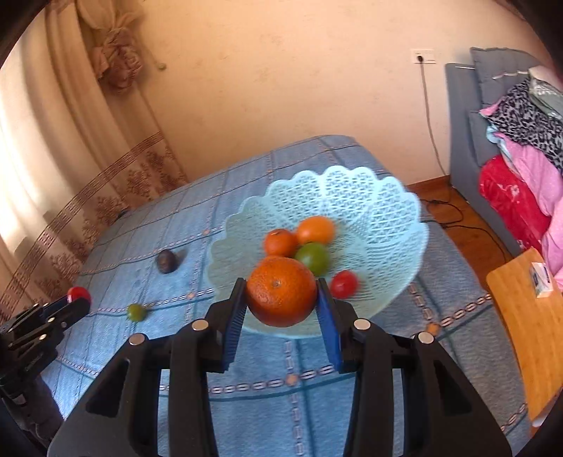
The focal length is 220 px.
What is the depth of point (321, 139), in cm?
50.1
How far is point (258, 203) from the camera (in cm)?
28.2
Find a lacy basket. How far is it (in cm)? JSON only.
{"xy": [380, 242], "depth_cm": 21.0}
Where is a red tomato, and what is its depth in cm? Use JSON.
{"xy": [345, 281], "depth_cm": 17.8}
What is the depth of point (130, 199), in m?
0.764
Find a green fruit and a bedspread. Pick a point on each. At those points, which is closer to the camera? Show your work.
Green fruit: at (313, 256), depth ~ 20.3 cm
Bedspread: at (266, 410), depth ~ 13.6 cm
Compare the depths: 13.6 < 20.3
Answer: bedspread
